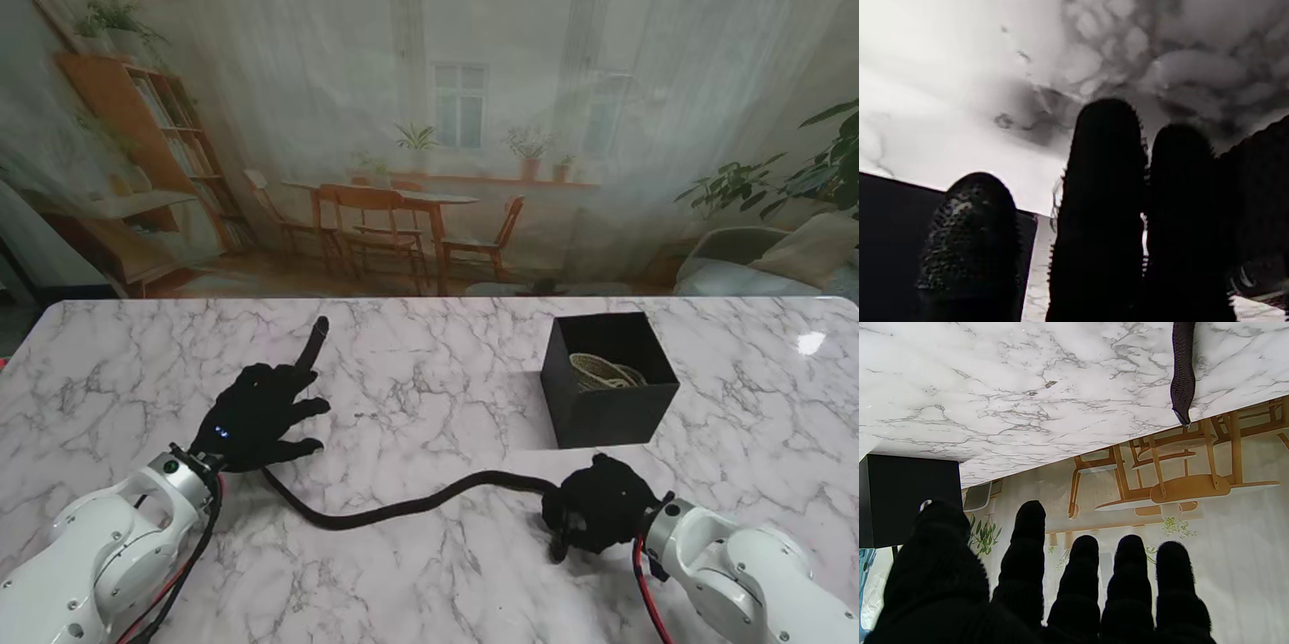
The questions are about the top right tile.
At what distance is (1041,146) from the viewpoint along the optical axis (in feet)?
0.49

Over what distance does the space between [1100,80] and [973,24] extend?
30 mm

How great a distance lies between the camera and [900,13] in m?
0.10

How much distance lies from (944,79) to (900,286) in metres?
0.09

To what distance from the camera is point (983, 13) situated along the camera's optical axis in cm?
10.1

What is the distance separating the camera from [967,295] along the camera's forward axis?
0.345 feet

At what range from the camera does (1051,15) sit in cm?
9.7

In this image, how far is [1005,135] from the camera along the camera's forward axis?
0.478 ft

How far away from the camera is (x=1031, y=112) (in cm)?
13.1

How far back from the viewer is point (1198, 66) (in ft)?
0.34

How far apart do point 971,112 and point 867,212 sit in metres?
0.07

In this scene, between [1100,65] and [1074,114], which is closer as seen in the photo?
[1100,65]

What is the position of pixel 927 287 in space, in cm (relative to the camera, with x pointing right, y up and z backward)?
(-3.0, -2.7, -10.7)

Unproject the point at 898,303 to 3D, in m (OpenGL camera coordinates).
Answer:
(-0.057, -0.048, -0.173)

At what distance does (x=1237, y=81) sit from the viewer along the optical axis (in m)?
0.10

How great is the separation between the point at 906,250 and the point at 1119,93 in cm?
10.4

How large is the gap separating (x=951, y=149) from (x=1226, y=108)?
0.09 metres

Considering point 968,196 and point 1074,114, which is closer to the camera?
point 968,196

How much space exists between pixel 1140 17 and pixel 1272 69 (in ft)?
0.11

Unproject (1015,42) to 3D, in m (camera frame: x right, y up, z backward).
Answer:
(-0.012, 0.025, -0.107)
